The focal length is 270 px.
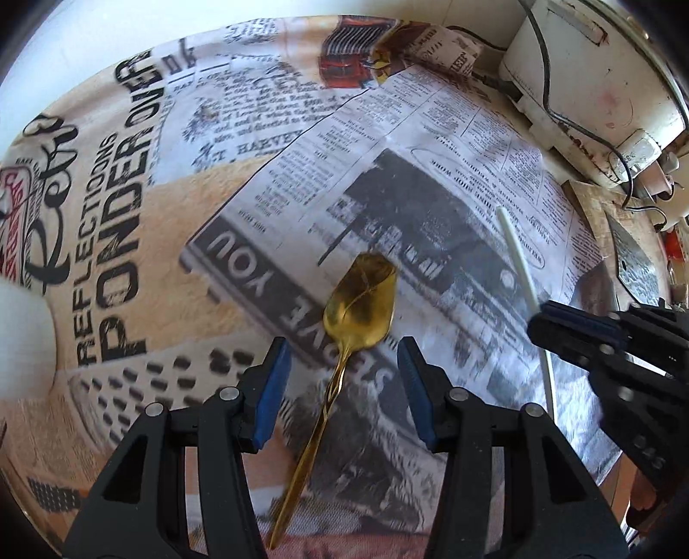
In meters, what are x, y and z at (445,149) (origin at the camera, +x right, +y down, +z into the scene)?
(0.079, -0.101, 0.180)

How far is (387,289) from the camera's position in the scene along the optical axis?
12.5 centimetres

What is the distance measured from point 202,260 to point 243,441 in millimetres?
102

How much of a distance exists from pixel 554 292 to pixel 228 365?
22.5 cm

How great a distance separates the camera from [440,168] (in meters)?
0.172

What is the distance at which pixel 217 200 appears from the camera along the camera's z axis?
0.469 feet

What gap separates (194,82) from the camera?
17.9 centimetres

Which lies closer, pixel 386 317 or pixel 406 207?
pixel 386 317

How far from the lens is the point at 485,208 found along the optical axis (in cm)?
16.6

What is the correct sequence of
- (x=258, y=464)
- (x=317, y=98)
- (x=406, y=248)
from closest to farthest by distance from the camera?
(x=258, y=464) < (x=406, y=248) < (x=317, y=98)

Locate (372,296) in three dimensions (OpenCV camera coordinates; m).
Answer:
(0.013, 0.009, 0.124)

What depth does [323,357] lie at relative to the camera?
0.126 m

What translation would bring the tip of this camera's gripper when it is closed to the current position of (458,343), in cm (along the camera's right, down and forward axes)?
(6.4, 0.3, 0.6)

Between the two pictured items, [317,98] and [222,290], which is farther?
[317,98]

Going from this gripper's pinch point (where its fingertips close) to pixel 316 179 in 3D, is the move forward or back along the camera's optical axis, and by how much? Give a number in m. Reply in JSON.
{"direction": "forward", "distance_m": 0.024}

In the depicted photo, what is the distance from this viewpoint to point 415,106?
0.641 feet

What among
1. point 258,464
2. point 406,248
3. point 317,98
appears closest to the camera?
point 258,464

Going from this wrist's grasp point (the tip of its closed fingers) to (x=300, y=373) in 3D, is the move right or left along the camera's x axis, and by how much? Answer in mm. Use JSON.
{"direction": "left", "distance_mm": 21}

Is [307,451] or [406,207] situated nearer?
[307,451]

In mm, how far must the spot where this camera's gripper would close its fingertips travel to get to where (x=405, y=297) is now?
41

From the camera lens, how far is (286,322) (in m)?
0.128

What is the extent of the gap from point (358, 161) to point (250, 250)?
0.090 m

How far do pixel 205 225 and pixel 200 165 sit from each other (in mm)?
50

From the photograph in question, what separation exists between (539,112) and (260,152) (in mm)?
289

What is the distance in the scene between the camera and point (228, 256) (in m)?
0.134

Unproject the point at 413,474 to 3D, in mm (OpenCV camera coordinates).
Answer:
(37, 108, 111)

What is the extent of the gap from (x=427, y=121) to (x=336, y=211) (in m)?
0.129
